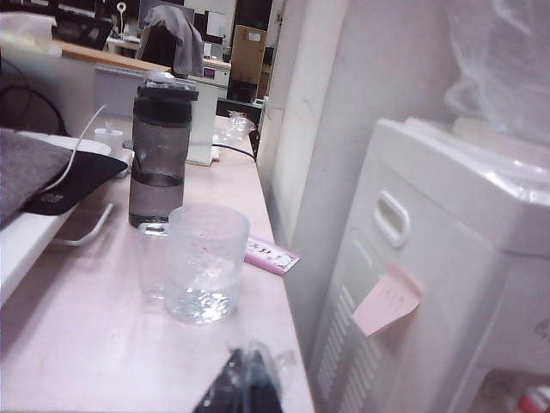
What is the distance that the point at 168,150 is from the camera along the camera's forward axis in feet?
1.692

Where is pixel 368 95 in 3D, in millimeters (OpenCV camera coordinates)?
(114, -148, 518)

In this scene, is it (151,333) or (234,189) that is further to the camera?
(234,189)

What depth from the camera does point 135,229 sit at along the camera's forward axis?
0.543 metres

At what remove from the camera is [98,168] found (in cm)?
54.2

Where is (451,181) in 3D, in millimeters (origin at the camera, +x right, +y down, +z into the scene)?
(150, -23, 346)

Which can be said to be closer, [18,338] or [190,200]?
[18,338]

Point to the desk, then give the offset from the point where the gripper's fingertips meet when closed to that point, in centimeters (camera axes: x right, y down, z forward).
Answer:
(104,362), offset (-13.9, 9.1, 23.2)

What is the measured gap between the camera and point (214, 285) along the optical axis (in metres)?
0.383

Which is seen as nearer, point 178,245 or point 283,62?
point 178,245

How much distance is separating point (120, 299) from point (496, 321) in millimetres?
345

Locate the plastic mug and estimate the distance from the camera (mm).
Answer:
(204, 262), 370 mm

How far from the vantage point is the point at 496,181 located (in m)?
0.294

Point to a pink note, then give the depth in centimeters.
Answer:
(387, 301), 40.6 centimeters

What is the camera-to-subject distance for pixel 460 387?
0.325m

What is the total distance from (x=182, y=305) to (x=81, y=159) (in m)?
0.294

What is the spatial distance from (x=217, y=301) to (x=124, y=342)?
9.2 centimetres

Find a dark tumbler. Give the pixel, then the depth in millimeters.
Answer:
[161, 146], 511 millimeters

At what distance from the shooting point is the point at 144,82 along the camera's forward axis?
0.507 meters

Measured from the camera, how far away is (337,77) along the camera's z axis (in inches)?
19.95

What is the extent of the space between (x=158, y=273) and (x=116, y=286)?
0.161ft
